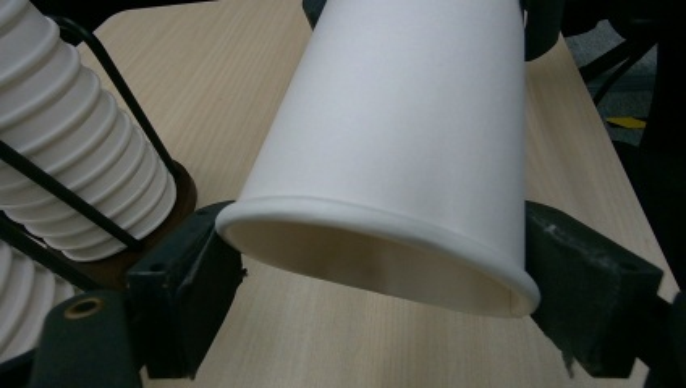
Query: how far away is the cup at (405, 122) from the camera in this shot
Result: ~62 millimetres
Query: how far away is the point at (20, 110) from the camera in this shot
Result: ~155 millimetres
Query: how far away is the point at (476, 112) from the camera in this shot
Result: ~67 millimetres
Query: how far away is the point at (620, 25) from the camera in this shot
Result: ~331 millimetres
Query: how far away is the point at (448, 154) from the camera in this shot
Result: ~61 millimetres
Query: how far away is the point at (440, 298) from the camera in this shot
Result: ~99 millimetres
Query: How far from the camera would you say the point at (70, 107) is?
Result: ~173 millimetres
